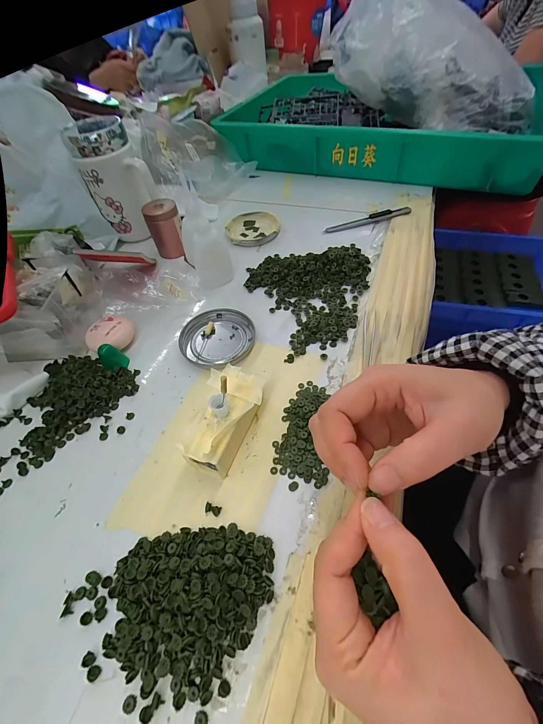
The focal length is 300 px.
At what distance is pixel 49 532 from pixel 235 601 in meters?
0.15

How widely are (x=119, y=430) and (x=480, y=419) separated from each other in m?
0.27

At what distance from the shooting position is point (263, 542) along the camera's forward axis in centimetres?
20.6

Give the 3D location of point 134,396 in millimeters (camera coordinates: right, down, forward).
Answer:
(-133, 34, 294)

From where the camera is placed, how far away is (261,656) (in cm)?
17.6

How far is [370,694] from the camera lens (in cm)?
12.4

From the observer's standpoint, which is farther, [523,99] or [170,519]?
[523,99]

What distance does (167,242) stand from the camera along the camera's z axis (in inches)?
16.37

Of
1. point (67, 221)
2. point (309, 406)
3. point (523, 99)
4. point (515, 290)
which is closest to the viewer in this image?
point (309, 406)

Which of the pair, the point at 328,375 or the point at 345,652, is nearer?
the point at 345,652

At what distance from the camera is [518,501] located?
25.4cm

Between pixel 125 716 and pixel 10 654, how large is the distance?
0.08 meters

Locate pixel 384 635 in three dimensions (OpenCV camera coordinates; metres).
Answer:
(0.050, 0.121, 0.134)

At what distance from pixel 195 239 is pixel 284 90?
61.5 cm

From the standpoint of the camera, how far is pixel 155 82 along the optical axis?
0.77 meters

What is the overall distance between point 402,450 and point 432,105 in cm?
62.1

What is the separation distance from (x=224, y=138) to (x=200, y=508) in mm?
611

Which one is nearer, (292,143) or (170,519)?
(170,519)

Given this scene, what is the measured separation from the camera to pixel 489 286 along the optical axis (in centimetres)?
87.7

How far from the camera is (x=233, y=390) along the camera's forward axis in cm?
24.9

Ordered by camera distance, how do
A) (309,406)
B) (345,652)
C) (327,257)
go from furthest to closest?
(327,257), (309,406), (345,652)

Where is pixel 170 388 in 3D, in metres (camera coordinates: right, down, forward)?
(-0.098, 0.026, 0.295)

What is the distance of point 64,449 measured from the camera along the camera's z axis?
0.27 m
